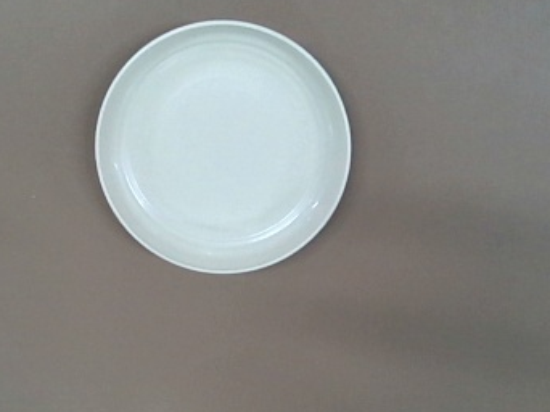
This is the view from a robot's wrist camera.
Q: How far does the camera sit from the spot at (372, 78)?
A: 49.8 centimetres
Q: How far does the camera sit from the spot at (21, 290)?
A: 53.8 centimetres
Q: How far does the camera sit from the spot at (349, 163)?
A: 49.1 centimetres
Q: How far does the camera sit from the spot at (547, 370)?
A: 57.5 centimetres
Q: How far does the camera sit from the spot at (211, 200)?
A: 51.7 centimetres
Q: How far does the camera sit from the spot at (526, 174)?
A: 52.4 centimetres
